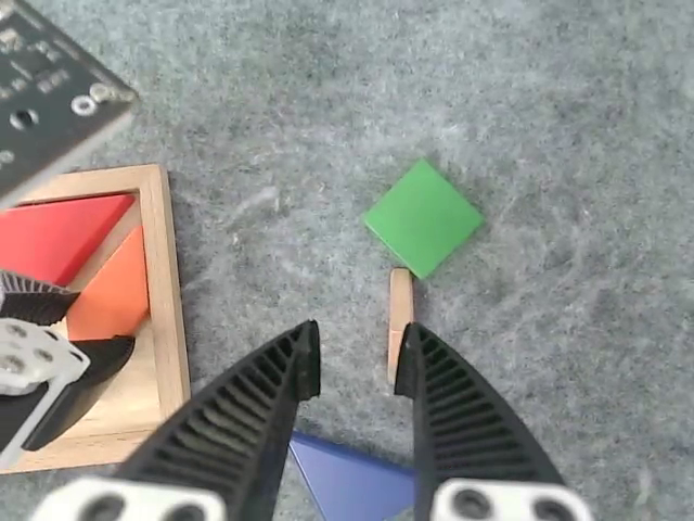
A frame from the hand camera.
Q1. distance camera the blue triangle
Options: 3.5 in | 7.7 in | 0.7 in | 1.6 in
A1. 7.7 in

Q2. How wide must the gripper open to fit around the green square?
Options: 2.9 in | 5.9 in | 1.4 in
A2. 1.4 in

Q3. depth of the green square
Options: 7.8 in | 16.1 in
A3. 7.8 in

